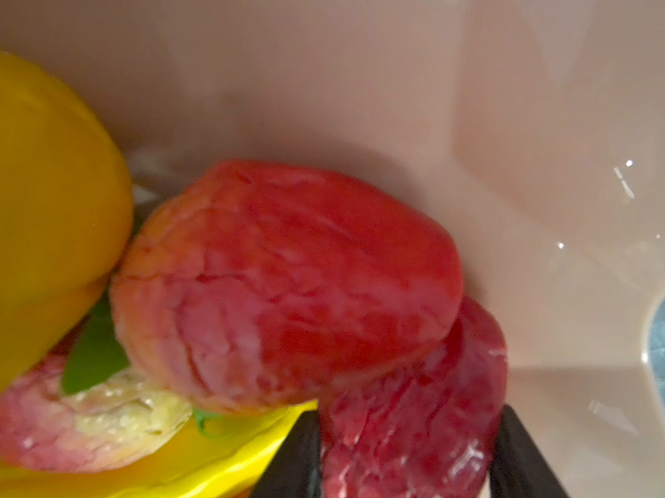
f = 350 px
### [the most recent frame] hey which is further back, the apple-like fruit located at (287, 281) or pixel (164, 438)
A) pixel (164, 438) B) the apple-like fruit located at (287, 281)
A

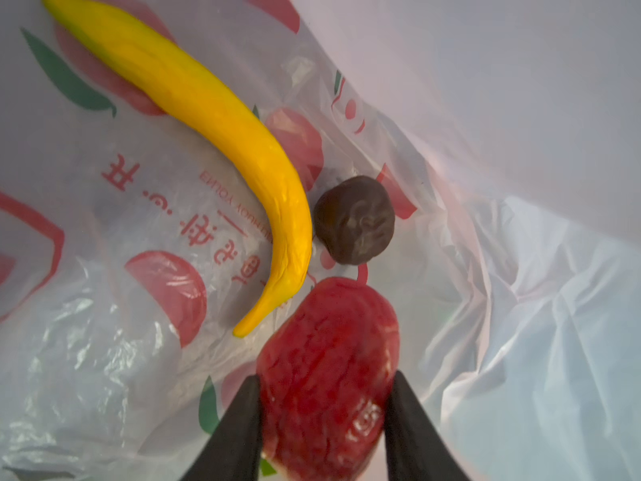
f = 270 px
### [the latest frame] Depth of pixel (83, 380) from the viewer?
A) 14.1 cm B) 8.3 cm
A

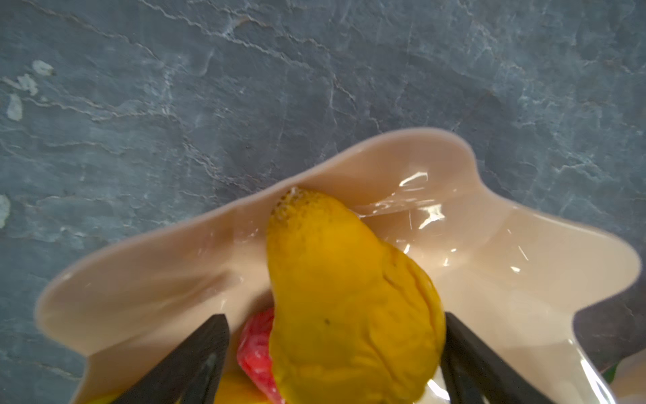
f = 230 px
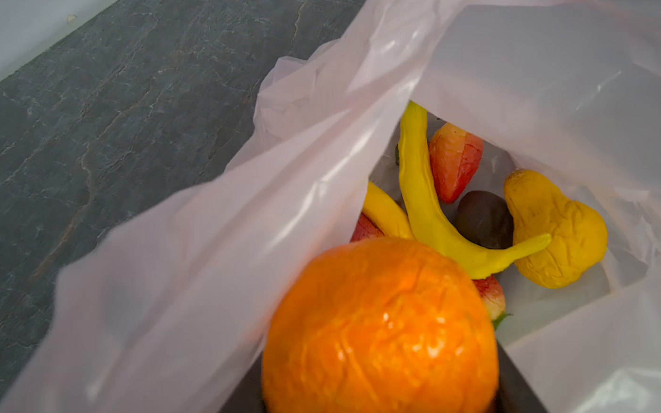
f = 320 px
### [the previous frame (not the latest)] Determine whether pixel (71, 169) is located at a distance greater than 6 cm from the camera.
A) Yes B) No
A

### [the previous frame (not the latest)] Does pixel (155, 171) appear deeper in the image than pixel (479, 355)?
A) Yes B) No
A

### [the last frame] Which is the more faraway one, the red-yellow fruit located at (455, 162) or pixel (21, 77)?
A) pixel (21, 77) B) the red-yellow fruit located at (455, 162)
A

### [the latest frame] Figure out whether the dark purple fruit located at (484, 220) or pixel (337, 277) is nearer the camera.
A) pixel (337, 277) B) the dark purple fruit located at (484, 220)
A

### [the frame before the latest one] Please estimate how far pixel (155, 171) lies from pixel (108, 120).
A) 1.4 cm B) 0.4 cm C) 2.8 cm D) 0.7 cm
C

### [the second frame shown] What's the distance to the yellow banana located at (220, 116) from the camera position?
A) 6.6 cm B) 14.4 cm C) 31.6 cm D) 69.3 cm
B

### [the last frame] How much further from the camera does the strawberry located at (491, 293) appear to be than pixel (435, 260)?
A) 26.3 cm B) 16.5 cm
B

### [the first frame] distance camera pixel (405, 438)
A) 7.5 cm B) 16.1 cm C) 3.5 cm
A

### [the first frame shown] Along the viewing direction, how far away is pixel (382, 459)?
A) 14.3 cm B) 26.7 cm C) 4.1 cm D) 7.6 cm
D

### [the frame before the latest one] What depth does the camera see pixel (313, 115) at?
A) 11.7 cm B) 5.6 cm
A

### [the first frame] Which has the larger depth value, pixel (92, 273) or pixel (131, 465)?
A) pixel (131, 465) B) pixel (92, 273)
A

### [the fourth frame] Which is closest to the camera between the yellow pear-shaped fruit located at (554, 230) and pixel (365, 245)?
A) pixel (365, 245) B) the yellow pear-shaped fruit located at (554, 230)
A

